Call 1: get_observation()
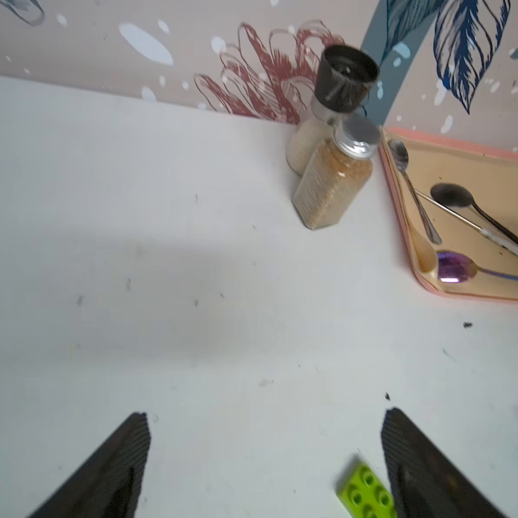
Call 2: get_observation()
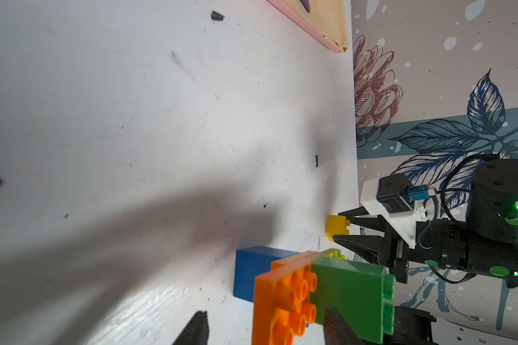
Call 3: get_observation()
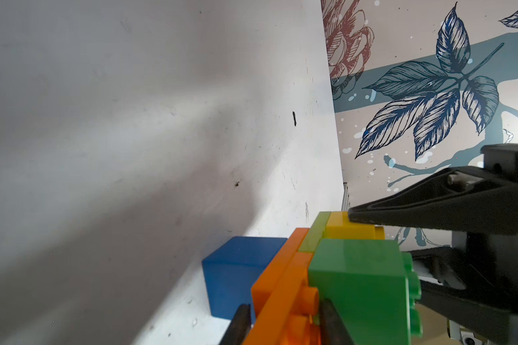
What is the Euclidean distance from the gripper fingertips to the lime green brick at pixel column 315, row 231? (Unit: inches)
About 1.8 inches.
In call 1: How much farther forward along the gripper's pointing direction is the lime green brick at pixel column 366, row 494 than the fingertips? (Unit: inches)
2.4 inches more.
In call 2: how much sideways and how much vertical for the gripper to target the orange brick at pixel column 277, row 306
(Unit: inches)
That's 0.2 inches to the right and 0.1 inches up.
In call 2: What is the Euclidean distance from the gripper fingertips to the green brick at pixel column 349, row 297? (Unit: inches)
2.0 inches in a straight line.
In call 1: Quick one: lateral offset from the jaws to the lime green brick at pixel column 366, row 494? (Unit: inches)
3.2 inches to the right, roughly.
